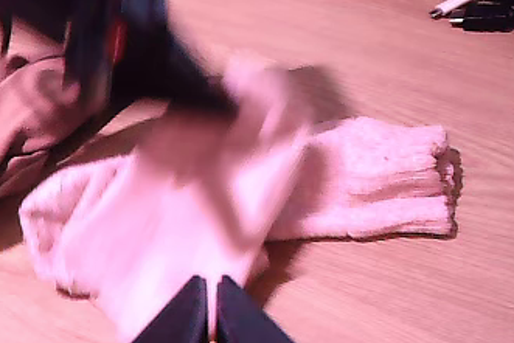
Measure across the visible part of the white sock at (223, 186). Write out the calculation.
Physical size ≈ 22.0 cm
Edge pixels: (28, 254), (399, 126)
Size in the image = √((399 - 28)² + (254 - 126)²) = 392 px
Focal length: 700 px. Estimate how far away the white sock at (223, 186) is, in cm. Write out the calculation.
Distance from the camera = focal length × physical size / size in the image = 700 × 22.0 / 392 = 39.3 cm
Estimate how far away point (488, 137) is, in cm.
40.6
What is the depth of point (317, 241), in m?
0.377
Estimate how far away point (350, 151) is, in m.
0.392
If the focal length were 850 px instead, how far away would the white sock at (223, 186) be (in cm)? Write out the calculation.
Distance from the camera = focal length × physical size / size in the image = 850 × 22.0 / 392 = 47.7 cm
